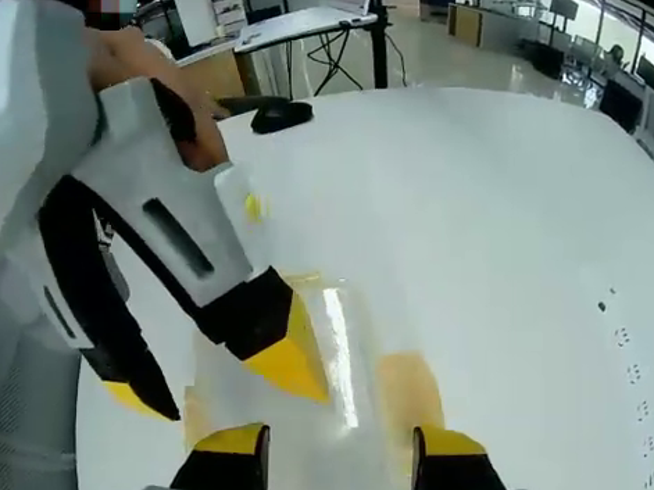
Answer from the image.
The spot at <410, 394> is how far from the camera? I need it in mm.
189
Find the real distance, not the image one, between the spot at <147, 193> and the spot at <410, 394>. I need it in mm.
206
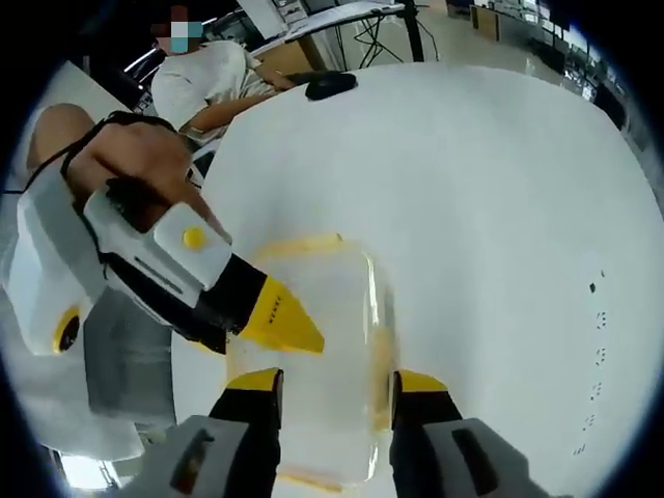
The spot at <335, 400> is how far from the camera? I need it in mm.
177
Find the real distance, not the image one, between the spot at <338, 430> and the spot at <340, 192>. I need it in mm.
253
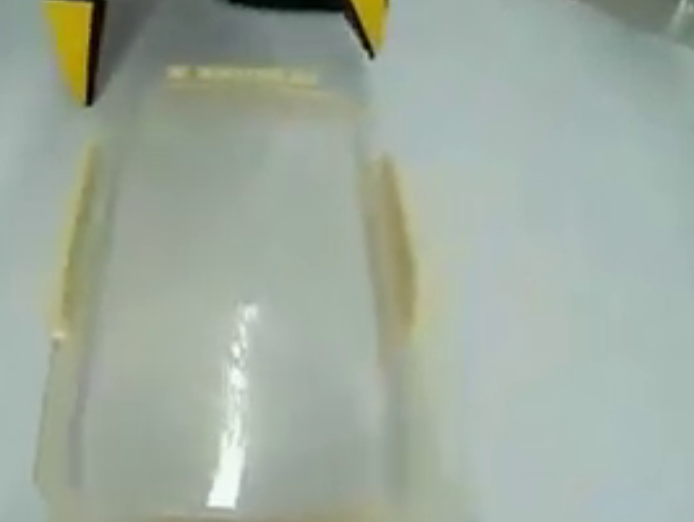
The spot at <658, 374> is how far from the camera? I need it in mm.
197
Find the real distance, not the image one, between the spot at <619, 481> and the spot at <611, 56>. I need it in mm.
291
